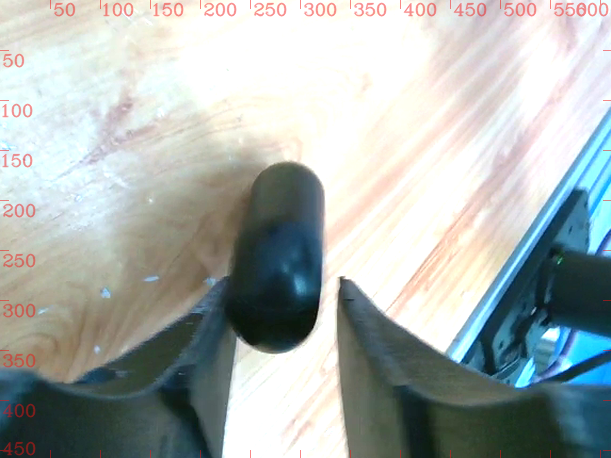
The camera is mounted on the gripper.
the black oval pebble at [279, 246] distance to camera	0.113 m
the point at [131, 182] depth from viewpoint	0.129 m
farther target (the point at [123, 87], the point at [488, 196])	the point at [488, 196]
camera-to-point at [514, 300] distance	0.330 m
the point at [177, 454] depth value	0.070 m
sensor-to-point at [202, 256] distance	0.149 m
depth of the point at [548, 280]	0.350 m
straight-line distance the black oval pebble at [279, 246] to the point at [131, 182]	0.049 m
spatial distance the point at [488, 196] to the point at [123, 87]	0.236 m
